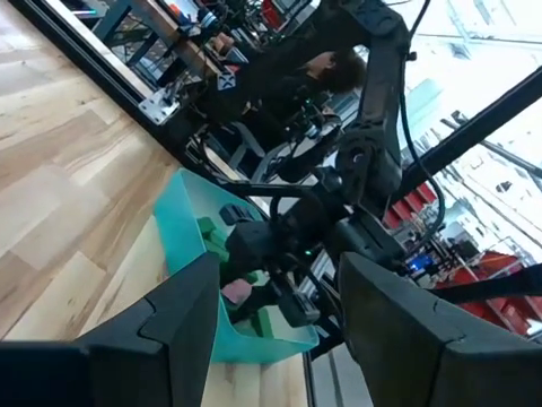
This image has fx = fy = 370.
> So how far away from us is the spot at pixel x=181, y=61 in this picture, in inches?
It's roughly 61.5 inches from the lens.
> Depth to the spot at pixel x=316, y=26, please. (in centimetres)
Roughly 54.5 centimetres.
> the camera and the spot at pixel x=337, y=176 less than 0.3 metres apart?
no
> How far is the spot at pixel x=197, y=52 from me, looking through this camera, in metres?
About 1.553 metres.
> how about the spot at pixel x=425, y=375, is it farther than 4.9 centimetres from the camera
yes
